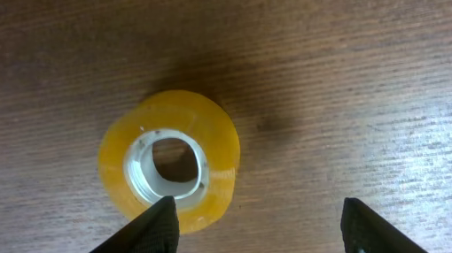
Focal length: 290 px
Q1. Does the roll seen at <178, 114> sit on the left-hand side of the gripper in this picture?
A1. Yep.

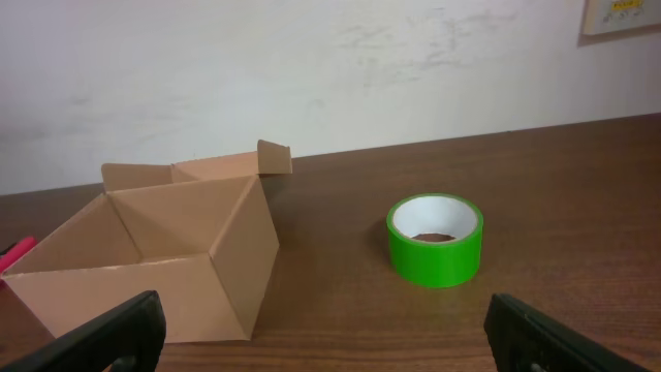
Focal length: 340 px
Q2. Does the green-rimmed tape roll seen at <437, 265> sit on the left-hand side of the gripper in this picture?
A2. Nope.

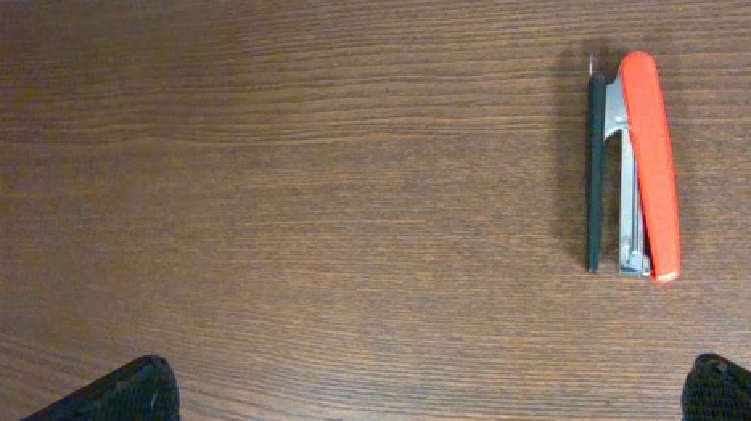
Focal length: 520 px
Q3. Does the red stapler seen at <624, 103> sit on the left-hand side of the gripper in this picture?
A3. Nope.

